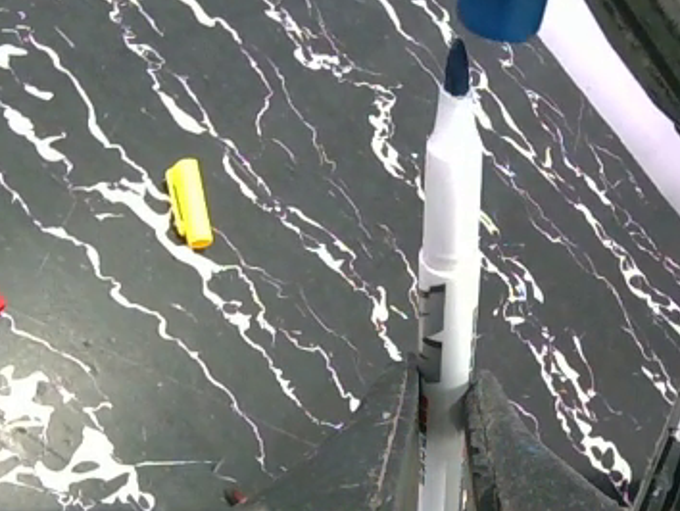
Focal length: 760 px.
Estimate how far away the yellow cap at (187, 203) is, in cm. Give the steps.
Real span ≈ 4.2 cm
Edges: (179, 161), (197, 248)
Apparent span = sqrt((197 - 179)^2 + (248 - 161)^2) = 89 px
Distance from the camera = focal length * real span / apparent span = 760 * 4.2 / 89 = 35.9 cm
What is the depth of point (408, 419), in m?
0.121
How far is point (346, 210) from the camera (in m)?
0.415
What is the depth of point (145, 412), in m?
0.301
